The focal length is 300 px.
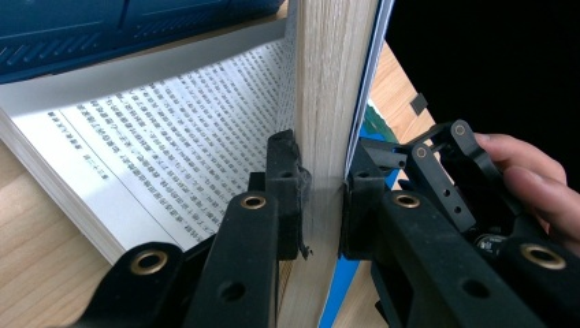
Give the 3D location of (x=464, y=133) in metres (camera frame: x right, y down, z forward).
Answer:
(0.114, -0.020, 0.193)

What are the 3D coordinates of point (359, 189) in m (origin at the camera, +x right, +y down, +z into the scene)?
(0.019, 0.007, 0.081)

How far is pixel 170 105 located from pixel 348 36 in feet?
0.50

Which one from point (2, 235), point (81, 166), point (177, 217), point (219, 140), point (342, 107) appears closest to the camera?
point (342, 107)

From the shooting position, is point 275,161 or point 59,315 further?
point 59,315

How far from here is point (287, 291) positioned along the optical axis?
0.10 meters

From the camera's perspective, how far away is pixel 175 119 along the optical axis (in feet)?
0.64

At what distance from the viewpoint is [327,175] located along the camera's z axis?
0.285ft

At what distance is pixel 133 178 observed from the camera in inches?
6.58

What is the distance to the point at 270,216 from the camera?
0.228 ft

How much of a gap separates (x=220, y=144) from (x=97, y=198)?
8.3 centimetres

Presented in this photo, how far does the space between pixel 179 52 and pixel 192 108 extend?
44 mm

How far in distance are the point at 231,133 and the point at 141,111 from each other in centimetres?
6.1

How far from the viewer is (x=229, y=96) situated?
226 mm

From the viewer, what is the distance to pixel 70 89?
161mm

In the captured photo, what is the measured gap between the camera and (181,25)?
0.21 meters

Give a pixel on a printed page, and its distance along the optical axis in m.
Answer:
(171,137), 0.189 m

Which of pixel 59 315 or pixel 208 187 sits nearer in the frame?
pixel 59 315
